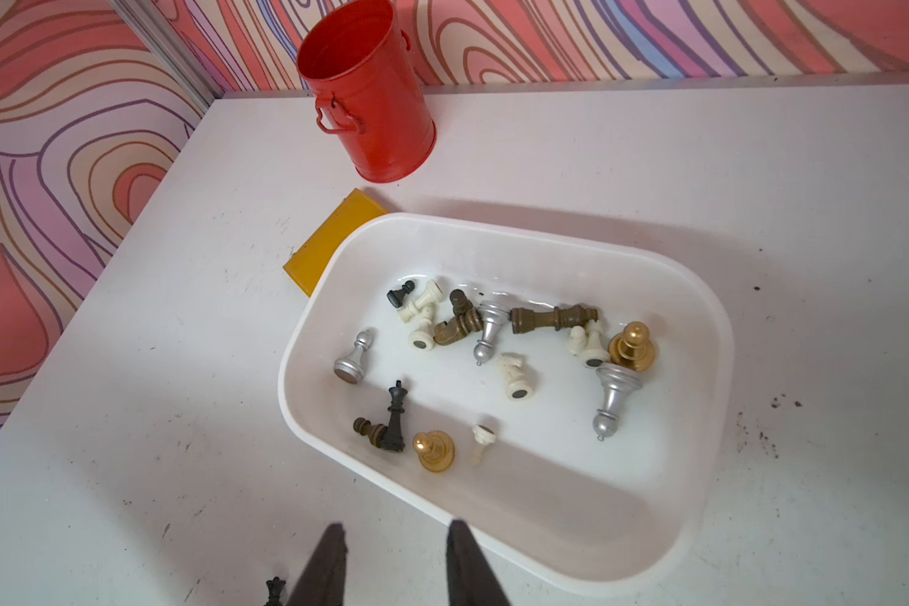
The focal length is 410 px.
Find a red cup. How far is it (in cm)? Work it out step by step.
Location: (371, 108)
Edge pixels: (317, 110), (415, 75)
Span in the image = √((415 − 317)² + (110 − 75)²) = 104 px
Physical span ≈ 9.5 cm
Distance = focal length × physical span / span in the image = 410 × 9.5 / 104 = 37.5 cm
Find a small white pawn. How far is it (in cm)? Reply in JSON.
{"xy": [509, 363], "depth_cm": 28.9}
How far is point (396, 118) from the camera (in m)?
0.38
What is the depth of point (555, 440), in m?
0.26
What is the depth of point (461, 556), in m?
0.08
